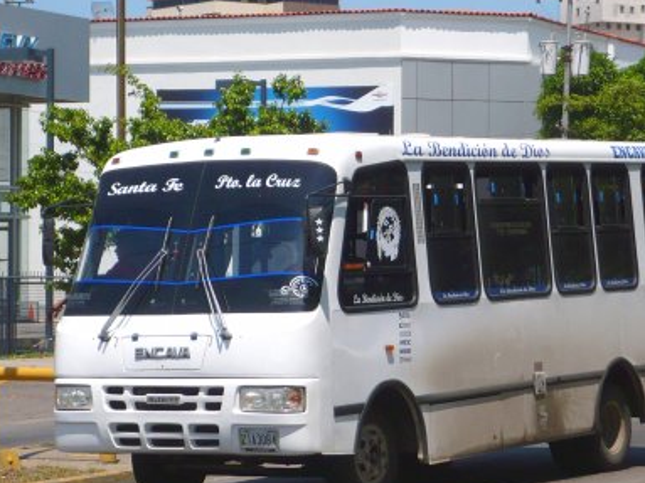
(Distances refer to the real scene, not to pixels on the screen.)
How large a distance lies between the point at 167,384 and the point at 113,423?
57cm

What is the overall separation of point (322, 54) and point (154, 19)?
704 centimetres

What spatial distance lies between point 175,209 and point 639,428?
35.6 feet

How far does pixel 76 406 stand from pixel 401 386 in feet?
8.33

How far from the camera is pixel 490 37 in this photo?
64.9 metres

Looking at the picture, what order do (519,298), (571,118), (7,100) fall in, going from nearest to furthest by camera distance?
(519,298) < (7,100) < (571,118)

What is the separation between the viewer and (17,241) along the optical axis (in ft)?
148

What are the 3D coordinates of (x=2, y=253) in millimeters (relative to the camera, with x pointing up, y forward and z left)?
(-303, 45930, 8178)

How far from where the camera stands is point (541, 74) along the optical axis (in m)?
65.8

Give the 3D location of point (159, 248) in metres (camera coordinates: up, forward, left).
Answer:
(-0.05, 13.85, 1.26)

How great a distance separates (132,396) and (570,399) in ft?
15.2

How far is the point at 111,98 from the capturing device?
233 feet

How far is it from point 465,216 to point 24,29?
30.7 m

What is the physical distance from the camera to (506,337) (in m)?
15.4

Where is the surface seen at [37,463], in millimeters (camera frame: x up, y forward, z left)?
(-2171, 17508, 2777)

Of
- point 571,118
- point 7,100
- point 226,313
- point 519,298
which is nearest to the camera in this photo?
point 226,313

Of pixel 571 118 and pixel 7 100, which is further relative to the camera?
pixel 571 118

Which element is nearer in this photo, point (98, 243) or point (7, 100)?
point (98, 243)

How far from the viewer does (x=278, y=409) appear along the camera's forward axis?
13.0m

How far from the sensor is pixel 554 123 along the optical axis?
205ft

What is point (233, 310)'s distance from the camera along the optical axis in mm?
13328

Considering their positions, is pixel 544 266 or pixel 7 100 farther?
pixel 7 100

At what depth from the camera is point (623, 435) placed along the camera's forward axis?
17.2m
